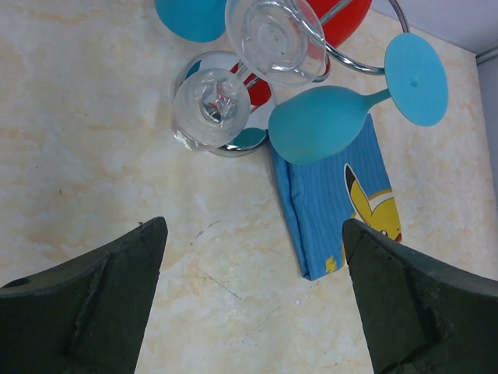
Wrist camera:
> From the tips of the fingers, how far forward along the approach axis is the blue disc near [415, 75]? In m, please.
0.136 m
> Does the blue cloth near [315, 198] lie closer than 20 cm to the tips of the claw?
No
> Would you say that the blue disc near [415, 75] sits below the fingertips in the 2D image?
No
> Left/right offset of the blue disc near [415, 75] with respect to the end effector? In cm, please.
12.4 cm to the right
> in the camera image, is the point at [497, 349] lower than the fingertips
Yes
